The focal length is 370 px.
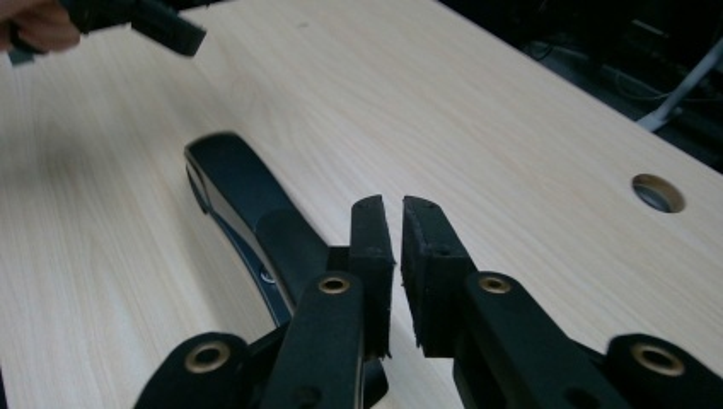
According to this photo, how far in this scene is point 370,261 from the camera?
0.250ft

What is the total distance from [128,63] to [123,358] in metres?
0.34

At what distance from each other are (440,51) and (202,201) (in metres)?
0.36

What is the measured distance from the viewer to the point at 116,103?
0.38 metres

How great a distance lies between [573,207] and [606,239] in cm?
3.8

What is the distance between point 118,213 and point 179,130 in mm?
105

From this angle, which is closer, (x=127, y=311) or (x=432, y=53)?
(x=127, y=311)

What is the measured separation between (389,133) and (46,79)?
375 mm

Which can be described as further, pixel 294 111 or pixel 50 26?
pixel 294 111

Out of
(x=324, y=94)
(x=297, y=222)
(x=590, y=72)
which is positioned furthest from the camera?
(x=590, y=72)

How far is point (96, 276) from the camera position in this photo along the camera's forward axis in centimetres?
26.9

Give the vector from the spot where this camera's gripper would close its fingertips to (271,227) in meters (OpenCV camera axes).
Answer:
(-0.058, 0.006, 0.094)

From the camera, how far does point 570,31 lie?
1727mm

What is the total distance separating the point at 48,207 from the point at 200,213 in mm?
123

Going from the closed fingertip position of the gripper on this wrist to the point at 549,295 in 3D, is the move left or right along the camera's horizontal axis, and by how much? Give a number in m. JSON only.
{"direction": "right", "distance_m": 0.137}

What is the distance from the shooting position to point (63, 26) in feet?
0.83

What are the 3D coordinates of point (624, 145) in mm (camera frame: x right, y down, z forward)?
(287, -63, 399)

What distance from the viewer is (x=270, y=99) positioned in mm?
403

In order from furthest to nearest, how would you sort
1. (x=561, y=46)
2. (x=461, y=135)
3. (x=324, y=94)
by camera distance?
(x=561, y=46) > (x=324, y=94) > (x=461, y=135)

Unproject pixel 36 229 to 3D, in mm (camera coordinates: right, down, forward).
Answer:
(-255, 20, 289)

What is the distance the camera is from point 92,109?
0.37 metres

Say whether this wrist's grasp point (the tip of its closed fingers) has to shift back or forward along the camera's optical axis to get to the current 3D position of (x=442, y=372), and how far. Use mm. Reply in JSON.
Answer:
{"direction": "forward", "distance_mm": 133}

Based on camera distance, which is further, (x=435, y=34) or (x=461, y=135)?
(x=435, y=34)

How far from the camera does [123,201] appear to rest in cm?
31.0

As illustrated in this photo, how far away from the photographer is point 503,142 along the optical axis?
1.272 feet

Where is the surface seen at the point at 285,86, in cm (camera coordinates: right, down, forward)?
(-8.5, -13.4, 41.9)

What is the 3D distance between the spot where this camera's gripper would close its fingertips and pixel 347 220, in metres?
0.20
